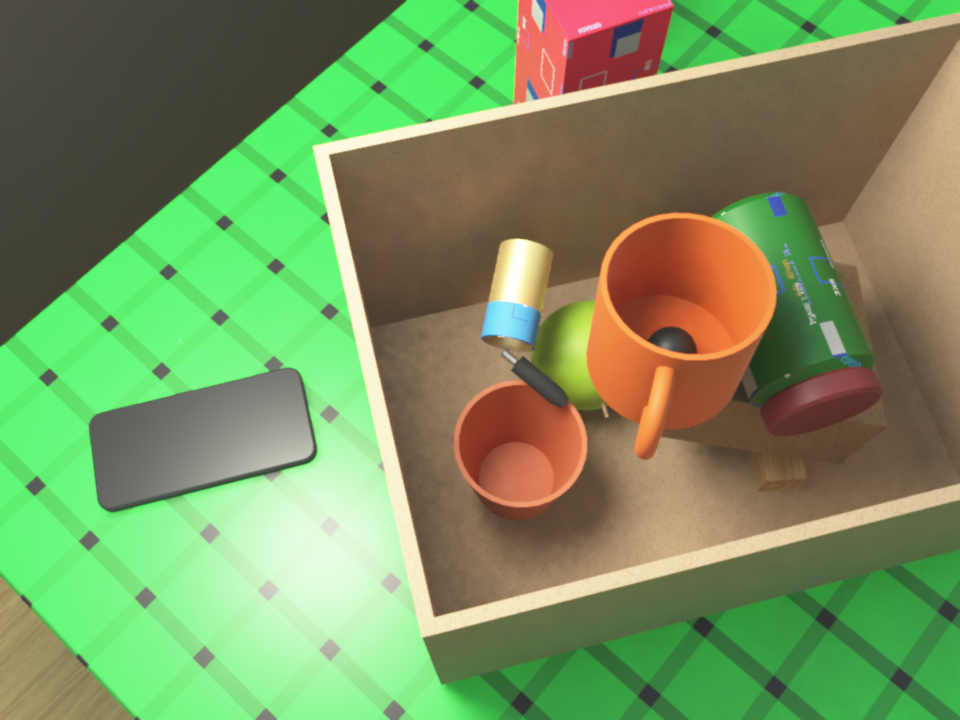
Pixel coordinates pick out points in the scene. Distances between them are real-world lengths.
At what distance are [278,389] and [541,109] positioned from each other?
286 mm

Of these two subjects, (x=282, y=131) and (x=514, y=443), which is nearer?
(x=514, y=443)

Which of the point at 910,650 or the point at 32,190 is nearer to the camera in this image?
the point at 910,650

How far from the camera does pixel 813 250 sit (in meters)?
0.56

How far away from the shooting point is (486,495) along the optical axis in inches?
23.37

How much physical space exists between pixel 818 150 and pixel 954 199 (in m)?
0.09

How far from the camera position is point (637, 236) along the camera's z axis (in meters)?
0.52

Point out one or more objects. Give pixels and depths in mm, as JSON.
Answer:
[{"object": "phone", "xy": [201, 439], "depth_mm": 687}, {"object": "jar", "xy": [805, 326], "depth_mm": 539}]

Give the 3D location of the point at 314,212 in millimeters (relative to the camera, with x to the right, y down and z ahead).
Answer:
(-127, -113, 767)

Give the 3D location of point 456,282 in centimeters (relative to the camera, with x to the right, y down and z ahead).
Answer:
(-1.6, -5.4, 69.4)

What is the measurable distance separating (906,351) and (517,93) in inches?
13.10

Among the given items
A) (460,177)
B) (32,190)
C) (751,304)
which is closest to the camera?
(751,304)

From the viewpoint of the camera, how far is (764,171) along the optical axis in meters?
0.66

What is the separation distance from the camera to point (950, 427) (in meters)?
0.68

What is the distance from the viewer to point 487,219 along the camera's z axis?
2.057 ft

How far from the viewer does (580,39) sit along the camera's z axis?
0.58 m

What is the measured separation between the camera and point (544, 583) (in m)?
0.65

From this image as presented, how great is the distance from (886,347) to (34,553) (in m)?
0.61
